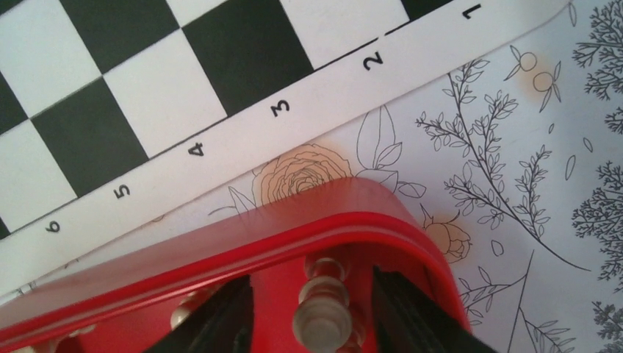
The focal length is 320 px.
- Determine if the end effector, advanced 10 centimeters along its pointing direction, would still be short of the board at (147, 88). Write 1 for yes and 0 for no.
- 0
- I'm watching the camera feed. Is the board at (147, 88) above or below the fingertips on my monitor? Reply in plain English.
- In the photo, the board at (147, 88) is above the fingertips.
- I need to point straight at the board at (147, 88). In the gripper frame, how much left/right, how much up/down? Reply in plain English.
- The alignment correction needed for the board at (147, 88) in the gripper frame is 6.8 centimeters left and 5.1 centimeters up.
